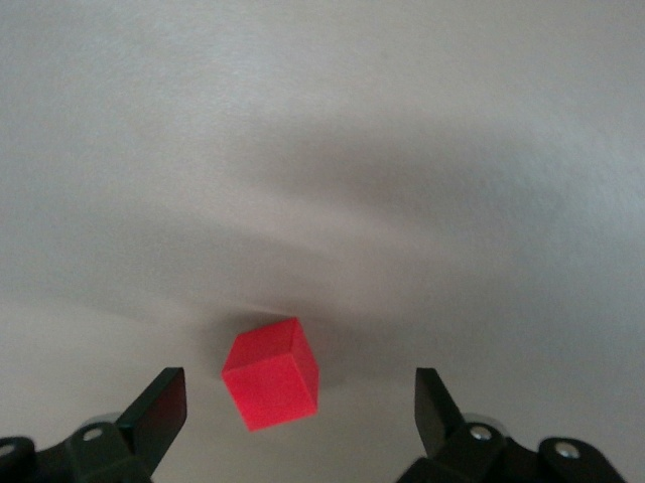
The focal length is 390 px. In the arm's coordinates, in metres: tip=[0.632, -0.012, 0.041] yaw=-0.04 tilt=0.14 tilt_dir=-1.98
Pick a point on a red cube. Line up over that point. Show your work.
Red cube: pixel (269, 372)
Where the gripper would land: (301, 393)
Error right in the image ≈ -0.011 m
Error up in the image ≈ 0.015 m
Image right, in the arm's axes = (cos(yaw), sin(yaw)) = (cos(-0.04), sin(-0.04)) = (0.999, -0.040)
Image up, in the arm's axes = (-sin(yaw), cos(yaw)) = (0.040, 0.999)
Move = error right * image right + error up * image up = -0.011 * (0.999, -0.040) + 0.015 * (0.040, 0.999) = (-0.010, 0.015) m
Target = tip + move = (0.632, -0.012) + (-0.010, 0.015) = (0.622, 0.003) m
Length of the move = sqrt((-0.010)^2 + 0.015^2) = 0.018 m
Lined up before the move (within 0.02 m)? 0.018 < 0.02, so yes
